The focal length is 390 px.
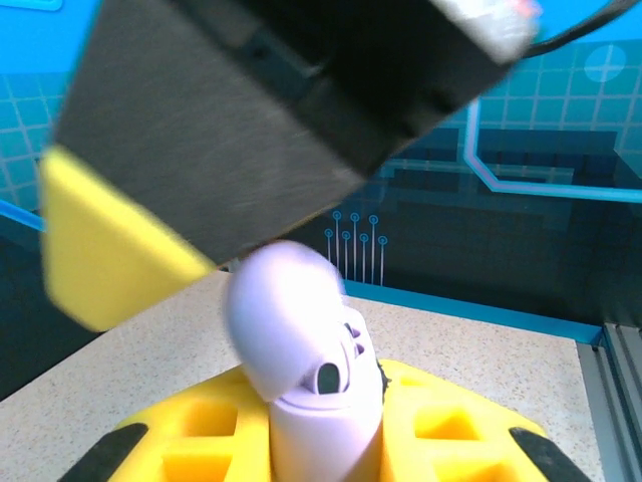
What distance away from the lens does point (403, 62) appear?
0.06m

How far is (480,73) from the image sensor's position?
0.06 meters

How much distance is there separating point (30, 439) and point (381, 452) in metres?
0.57

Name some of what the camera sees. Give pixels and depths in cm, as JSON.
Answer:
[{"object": "lavender charging case", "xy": [323, 427], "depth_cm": 6.1}]

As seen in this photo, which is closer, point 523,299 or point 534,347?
point 534,347

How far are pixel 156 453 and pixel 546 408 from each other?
1.744 ft

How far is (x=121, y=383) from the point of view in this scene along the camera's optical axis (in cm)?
53.9

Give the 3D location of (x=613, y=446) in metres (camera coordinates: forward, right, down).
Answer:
(0.420, 0.317, 0.223)

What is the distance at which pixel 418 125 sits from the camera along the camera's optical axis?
72mm

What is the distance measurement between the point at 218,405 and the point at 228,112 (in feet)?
0.17

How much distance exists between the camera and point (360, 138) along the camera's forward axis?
0.236ft

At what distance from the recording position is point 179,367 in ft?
1.86

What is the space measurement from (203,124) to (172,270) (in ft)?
0.08

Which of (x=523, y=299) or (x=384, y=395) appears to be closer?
(x=384, y=395)

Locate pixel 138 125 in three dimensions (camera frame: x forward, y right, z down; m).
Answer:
(0.065, -0.030, -0.019)

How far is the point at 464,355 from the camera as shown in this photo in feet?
1.82

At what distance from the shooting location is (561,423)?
0.45m

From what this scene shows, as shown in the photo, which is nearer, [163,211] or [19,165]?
[163,211]
